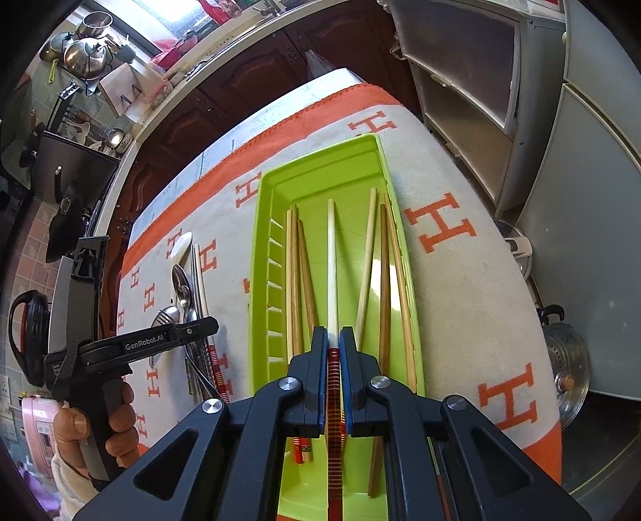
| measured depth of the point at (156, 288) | 34.0 cm |
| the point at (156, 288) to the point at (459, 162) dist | 105.6 cm |
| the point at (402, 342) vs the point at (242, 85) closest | the point at (402, 342) |
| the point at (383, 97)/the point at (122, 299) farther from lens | the point at (122, 299) |
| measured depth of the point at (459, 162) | 81.9 cm |
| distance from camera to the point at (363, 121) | 25.2 cm |
